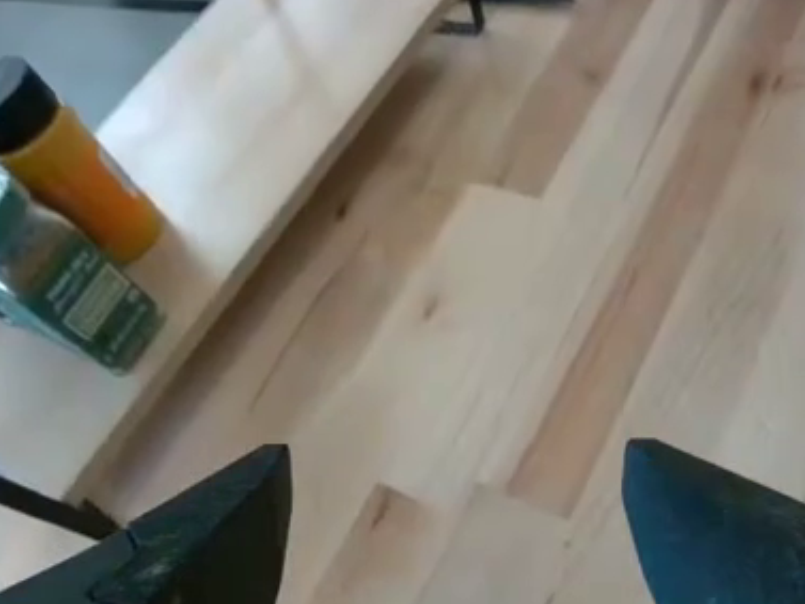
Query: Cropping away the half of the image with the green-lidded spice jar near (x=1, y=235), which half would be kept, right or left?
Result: right
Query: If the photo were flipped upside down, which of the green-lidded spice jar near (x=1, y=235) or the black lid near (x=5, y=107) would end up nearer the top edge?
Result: the green-lidded spice jar
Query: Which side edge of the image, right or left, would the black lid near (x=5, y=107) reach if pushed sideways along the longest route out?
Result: right
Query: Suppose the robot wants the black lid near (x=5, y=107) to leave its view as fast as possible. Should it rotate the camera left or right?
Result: right
